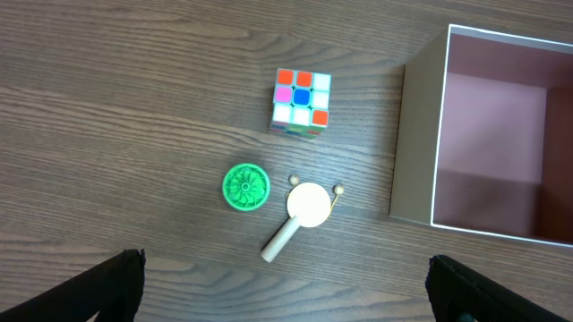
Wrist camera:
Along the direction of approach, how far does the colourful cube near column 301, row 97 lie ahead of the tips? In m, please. 0.221
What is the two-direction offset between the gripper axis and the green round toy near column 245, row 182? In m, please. left: 0.045 / down: 0.086
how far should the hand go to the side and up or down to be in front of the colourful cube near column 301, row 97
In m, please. right: 0.014 / up: 0.001
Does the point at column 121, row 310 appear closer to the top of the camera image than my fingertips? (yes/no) no
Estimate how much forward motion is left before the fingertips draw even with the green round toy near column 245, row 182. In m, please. 0.203
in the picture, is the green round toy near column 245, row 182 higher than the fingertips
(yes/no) yes
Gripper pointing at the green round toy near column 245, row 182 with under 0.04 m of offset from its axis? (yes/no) no
